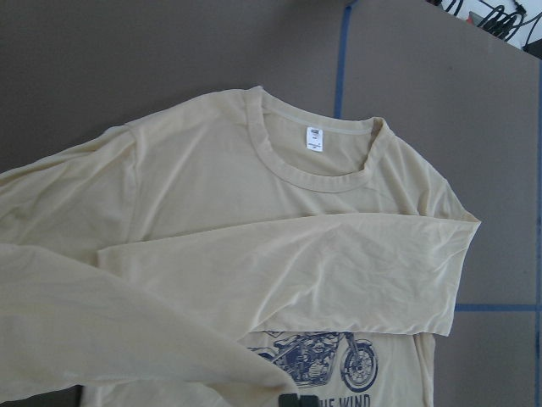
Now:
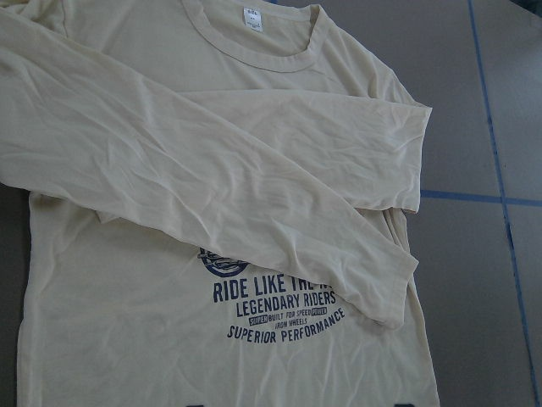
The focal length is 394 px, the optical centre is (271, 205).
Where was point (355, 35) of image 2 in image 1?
[414, 143]
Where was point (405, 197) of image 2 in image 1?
[437, 323]
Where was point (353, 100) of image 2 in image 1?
[401, 220]
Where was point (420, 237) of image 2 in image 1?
[446, 354]
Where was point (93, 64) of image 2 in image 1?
[158, 205]
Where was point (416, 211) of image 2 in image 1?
[446, 335]
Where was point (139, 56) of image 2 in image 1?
[201, 191]
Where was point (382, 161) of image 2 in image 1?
[421, 282]
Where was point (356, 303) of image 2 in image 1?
out of view
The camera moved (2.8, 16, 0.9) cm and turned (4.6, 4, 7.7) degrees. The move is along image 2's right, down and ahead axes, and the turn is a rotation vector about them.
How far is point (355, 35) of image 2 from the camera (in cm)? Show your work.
Same point in image 1: (414, 143)
Lens distortion: small
Without the rotation = (414, 143) rotated by (-4.6, -4, -7.7) degrees = (375, 160)
Parallax in y = 160 - 35 = 125 px
Pixels from centre = 160 - 205 = -45 px
Depth = (focal length × move down - pixels from centre × move ahead) / parallax = (394 × 16 - (-45) × 0.9) / 125 = (6304 - (-40.5)) / 125 = 6344.5 / 125 = 50.8 cm
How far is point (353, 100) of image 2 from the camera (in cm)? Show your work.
Same point in image 1: (401, 220)
Lens distortion: small
Without the rotation = (401, 220) rotated by (-4.6, -4, -7.7) degrees = (375, 236)
Parallax in y = 236 - 100 = 136 px
Pixels from centre = 236 - 205 = 31 px
Depth = (focal length × move down - pixels from centre × move ahead) / parallax = (394 × 16 - 31 × 0.9) / 136 = (6304 - 27.9) / 136 = 6276.1 / 136 = 46.1 cm
